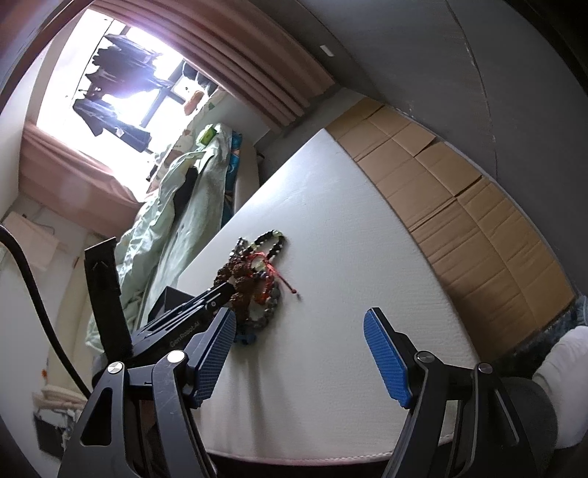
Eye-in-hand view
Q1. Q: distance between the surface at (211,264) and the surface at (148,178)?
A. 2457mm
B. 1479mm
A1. A. 2457mm

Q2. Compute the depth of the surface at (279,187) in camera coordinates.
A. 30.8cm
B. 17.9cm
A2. A. 30.8cm

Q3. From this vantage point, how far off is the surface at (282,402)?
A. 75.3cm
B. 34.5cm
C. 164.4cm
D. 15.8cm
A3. D. 15.8cm

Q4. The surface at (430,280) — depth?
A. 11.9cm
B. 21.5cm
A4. A. 11.9cm

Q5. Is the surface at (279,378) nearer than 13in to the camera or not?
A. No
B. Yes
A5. B. Yes

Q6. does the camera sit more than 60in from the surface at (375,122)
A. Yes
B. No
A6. B. No

